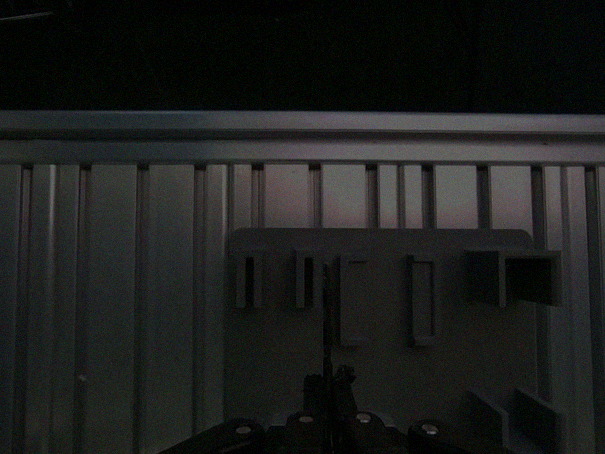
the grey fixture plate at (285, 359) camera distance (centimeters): 24.7
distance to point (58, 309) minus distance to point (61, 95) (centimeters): -81.0
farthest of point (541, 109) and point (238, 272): point (541, 109)
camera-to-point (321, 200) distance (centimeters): 25.9
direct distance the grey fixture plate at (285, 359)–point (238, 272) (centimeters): 6.9
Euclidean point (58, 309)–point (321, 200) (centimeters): 19.2
